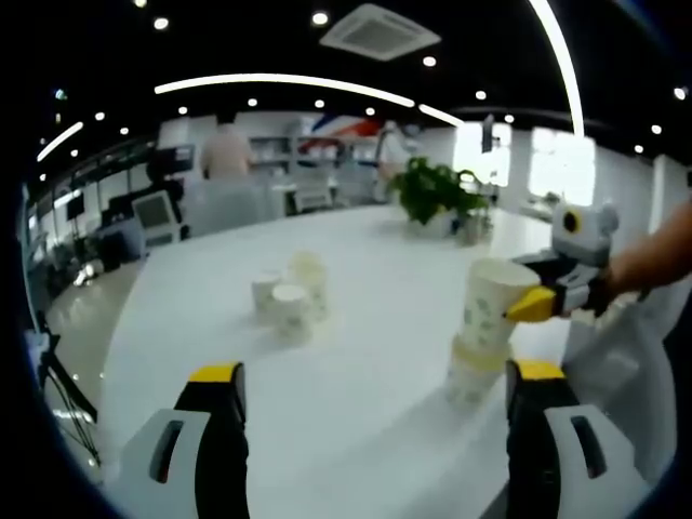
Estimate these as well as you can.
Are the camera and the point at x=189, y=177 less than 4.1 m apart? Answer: Yes
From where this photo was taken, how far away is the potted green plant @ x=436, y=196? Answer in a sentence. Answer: The distance between the lens and the potted green plant @ x=436, y=196 is 0.75 m.
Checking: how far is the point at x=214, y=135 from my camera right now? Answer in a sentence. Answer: In camera coordinates, the point at x=214, y=135 has a depth of 1.60 m.
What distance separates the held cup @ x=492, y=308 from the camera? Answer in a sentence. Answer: In camera coordinates, the held cup @ x=492, y=308 has a depth of 0.17 m.
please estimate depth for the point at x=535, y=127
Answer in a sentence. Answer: The picture puts the point at x=535, y=127 at a depth of 3.62 m.
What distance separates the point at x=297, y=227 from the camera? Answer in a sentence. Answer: Judging by eye, the point at x=297, y=227 is 0.95 m from the camera.
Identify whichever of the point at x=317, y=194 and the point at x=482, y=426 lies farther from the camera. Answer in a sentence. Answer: Of the point at x=317, y=194 and the point at x=482, y=426, the one with the larger depth is the point at x=317, y=194.
